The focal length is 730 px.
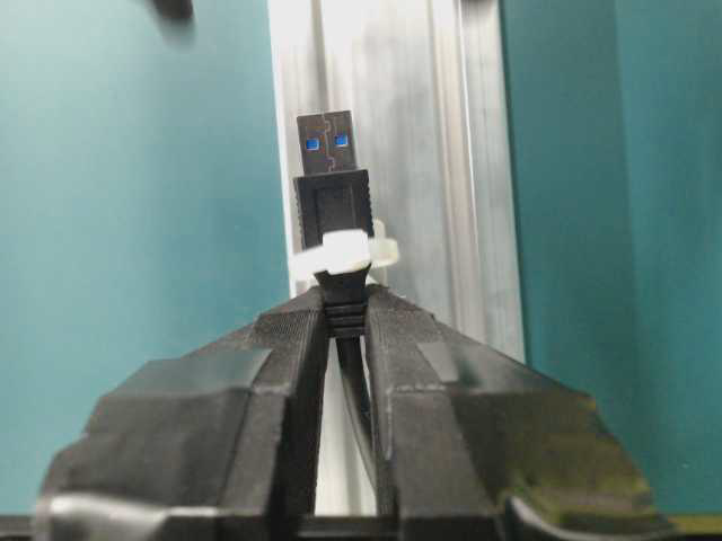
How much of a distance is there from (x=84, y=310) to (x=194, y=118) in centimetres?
6.4

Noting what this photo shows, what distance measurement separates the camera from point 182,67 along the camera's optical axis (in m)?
0.213

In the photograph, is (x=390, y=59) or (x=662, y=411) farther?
(x=662, y=411)

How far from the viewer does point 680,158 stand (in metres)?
0.222

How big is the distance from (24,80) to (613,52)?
173 mm

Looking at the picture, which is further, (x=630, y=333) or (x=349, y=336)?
(x=630, y=333)

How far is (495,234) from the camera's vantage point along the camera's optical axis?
198mm

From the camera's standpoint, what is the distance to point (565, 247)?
8.66 inches

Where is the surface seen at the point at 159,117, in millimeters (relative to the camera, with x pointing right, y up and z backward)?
(-57, 48, -213)

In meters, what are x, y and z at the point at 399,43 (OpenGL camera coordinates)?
(0.012, 0.065, -0.199)

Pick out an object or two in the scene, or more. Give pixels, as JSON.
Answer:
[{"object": "cable", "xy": [348, 371]}]

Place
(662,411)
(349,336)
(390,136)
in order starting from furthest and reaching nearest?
(662,411) > (390,136) > (349,336)

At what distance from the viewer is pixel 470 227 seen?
0.652 feet

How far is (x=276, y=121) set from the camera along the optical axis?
20.9 centimetres

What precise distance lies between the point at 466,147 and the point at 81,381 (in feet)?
0.420

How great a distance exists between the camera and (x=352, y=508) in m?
0.195

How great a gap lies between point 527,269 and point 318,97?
0.262ft

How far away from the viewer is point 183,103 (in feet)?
0.700
